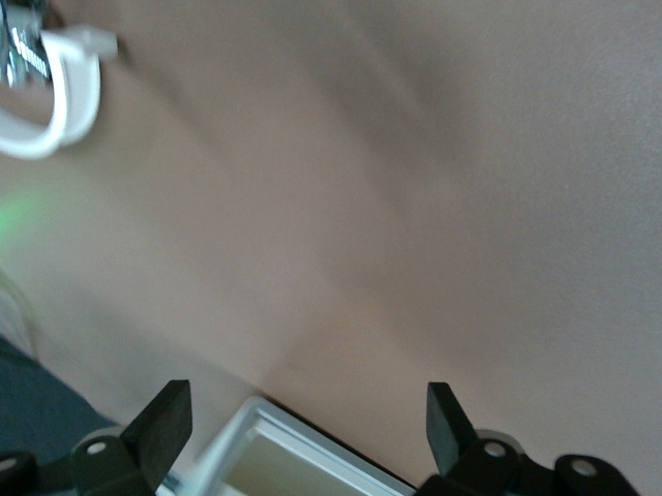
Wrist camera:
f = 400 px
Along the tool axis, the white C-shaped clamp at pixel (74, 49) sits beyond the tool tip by 49 mm.
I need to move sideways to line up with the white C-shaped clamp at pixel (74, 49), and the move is 120 mm to the left.
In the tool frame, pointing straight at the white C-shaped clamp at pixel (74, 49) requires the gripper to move up.
